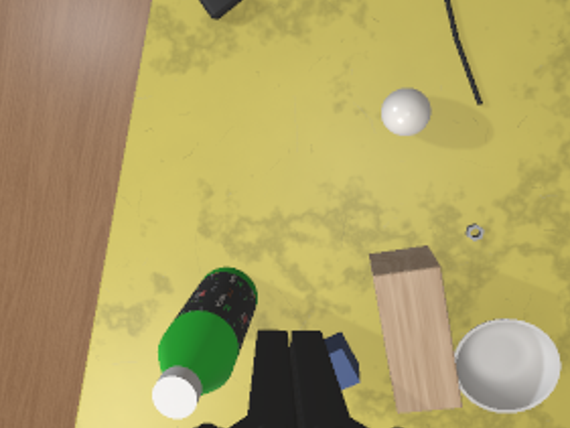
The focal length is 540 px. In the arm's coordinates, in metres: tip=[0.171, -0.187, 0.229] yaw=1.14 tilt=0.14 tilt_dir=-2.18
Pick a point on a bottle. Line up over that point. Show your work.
Bottle: at (203, 341)
Going straight down, the gripper lands at: (318, 183)
Gap right in the image ≈ -0.074 m
Gap up in the image ≈ -0.093 m
Image right, in the arm's axes = (cos(yaw), sin(yaw)) = (cos(1.14), sin(1.14)) = (0.418, 0.909)
Image up, in the arm's axes = (-sin(yaw), cos(yaw)) = (-0.909, 0.418)
Move = gap right × image right + gap up × image up = -0.074 × (0.418, 0.909) + (-0.093) × (-0.909, 0.418) = (0.054, -0.106) m
Target = tip + move = (0.171, -0.187) + (0.054, -0.106) = (0.225, -0.293) m
Length of the move = √(0.054² + (-0.106)²) = 0.119 m
Lined up before moving (within 0.02 m)? 0.119 ≥ 0.02, so no
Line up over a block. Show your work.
Block: at (416, 329)
Going straight down, the gripper lands at: (318, 183)
Gap right in the image ≈ 0.083 m
Gap up in the image ≈ -0.107 m
Image right, in the arm's axes = (cos(yaw), sin(yaw)) = (cos(1.14), sin(1.14)) = (0.418, 0.909)
Image up, in the arm's axes = (-sin(yaw), cos(yaw)) = (-0.909, 0.418)
Move = gap right × image right + gap up × image up = 0.083 × (0.418, 0.909) + (-0.107) × (-0.909, 0.418) = (0.132, 0.031) m
Target = tip + move = (0.171, -0.187) + (0.132, 0.031) = (0.303, -0.156) m
Length of the move = √(0.132² + 0.031²) = 0.136 m
Lined up before moving (within 0.02 m)? 0.136 ≥ 0.02, so no
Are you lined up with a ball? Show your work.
Ball: at (406, 112)
Going straight down, the gripper lands at: (318, 183)
Gap right in the image ≈ 0.068 m
Gap up in the image ≈ 0.067 m
Image right, in the arm's axes = (cos(yaw), sin(yaw)) = (cos(1.14), sin(1.14)) = (0.418, 0.909)
Image up, in the arm's axes = (-sin(yaw), cos(yaw)) = (-0.909, 0.418)
Move = gap right × image right + gap up × image up = 0.068 × (0.418, 0.909) + 0.067 × (-0.909, 0.418) = (-0.032, 0.090) m
Target = tip + move = (0.171, -0.187) + (-0.032, 0.090) = (0.139, -0.097) m
Length of the move = √((-0.032)² + 0.090²) = 0.096 m
Lined up (within 0.02 m)? 0.096 ≥ 0.02, so no
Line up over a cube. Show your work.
Cube: at (343, 360)
Going straight down, the gripper lands at: (318, 183)
Gap right in the image ≈ 0.028 m
Gap up in the image ≈ -0.152 m
Image right, in the arm's axes = (cos(yaw), sin(yaw)) = (cos(1.14), sin(1.14)) = (0.418, 0.909)
Image up, in the arm's axes = (-sin(yaw), cos(yaw)) = (-0.909, 0.418)
Move = gap right × image right + gap up × image up = 0.028 × (0.418, 0.909) + (-0.152) × (-0.909, 0.418) = (0.150, -0.038) m
Target = tip + move = (0.171, -0.187) + (0.150, -0.038) = (0.321, -0.225) m
Length of the move = √(0.150² + (-0.038)²) = 0.155 m
Lined up before moving (within 0.02 m)? 0.155 ≥ 0.02, so no
